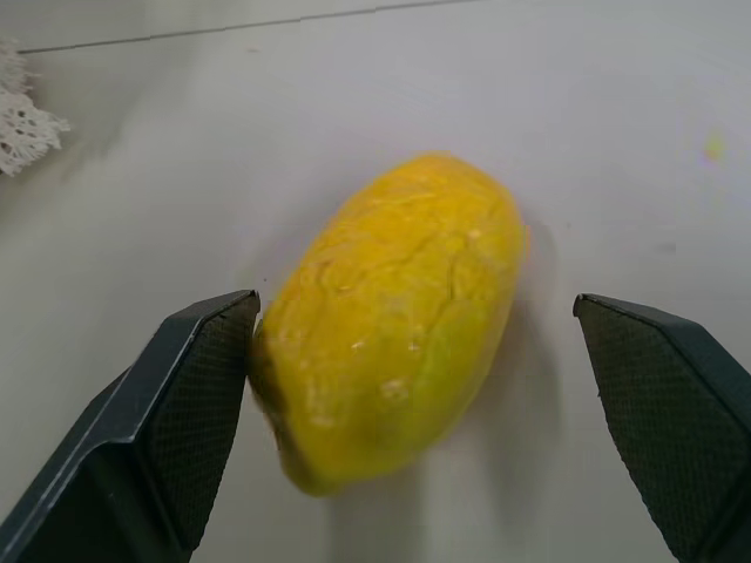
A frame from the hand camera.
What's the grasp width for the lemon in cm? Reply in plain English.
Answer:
From the image, the width of the lemon is estimated at 4.2 cm.
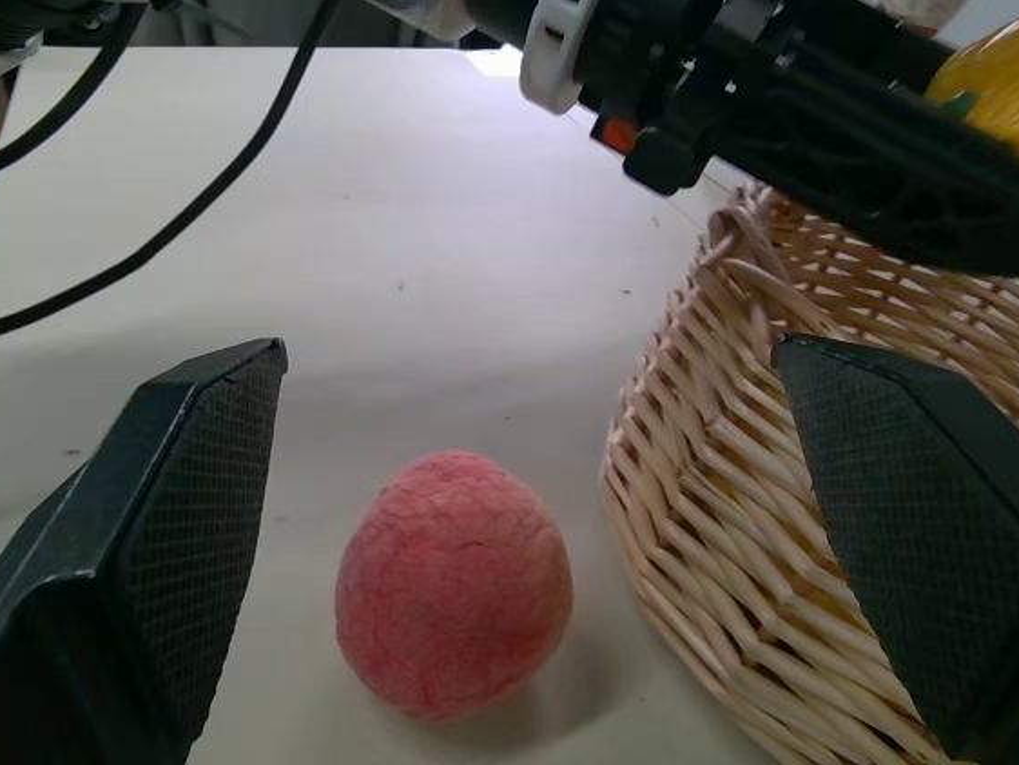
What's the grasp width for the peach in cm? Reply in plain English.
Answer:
From the image, the width of the peach is estimated at 5.4 cm.
